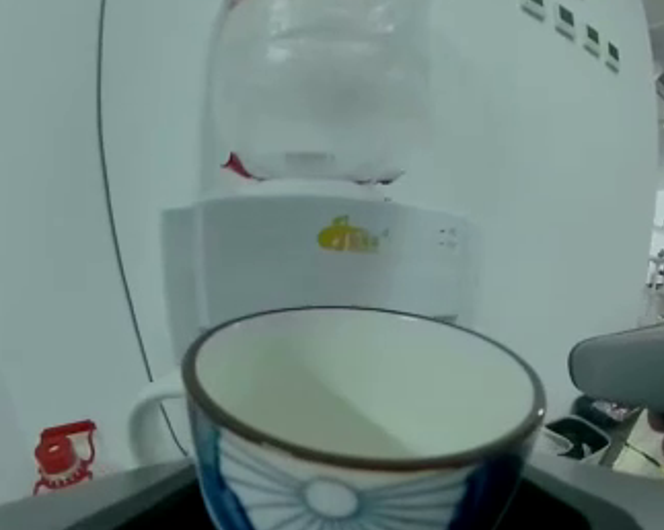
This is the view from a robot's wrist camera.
Seen from the camera, pixel <79, 360> lies at a depth of 43.4 cm.
In camera coordinates, pixel <243, 136> has a depth of 31.4 cm.
The camera is separated from pixel <625, 171> by 76.7 cm.
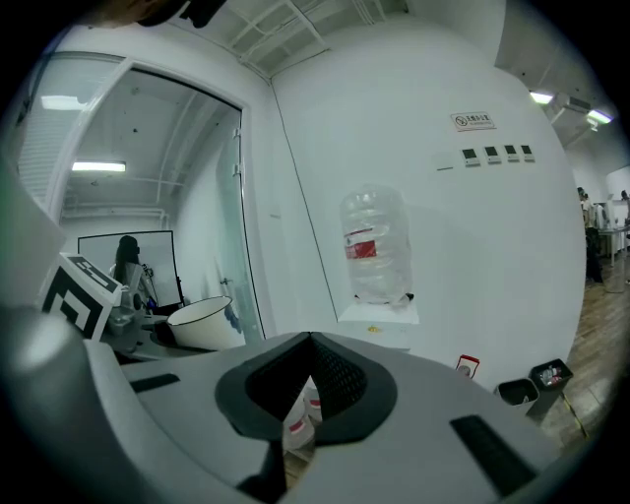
Seen from the camera, pixel <358, 193> lies at a depth of 52.7 cm.
In camera coordinates, pixel <431, 163> has a depth of 54.2 cm.
The camera is separated from pixel <299, 327> by 99.9 cm.
